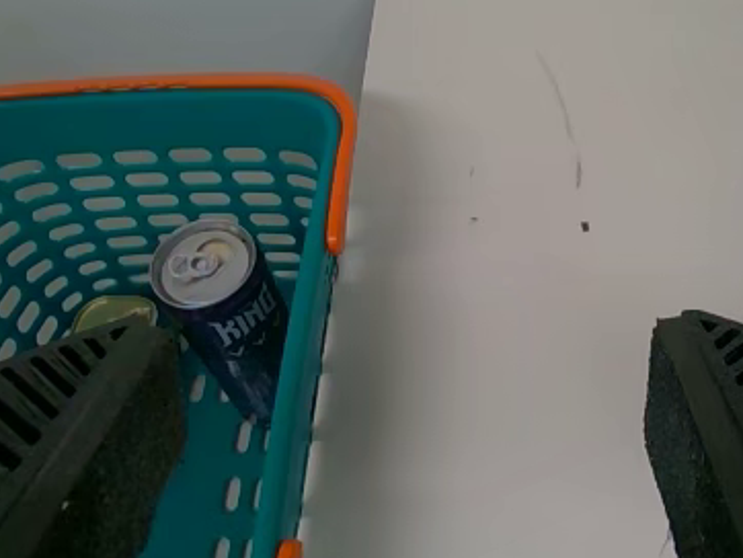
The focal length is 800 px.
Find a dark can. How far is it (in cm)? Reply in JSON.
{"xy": [210, 277], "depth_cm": 40.0}
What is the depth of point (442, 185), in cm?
43.9
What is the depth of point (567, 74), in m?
0.479
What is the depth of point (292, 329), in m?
0.320
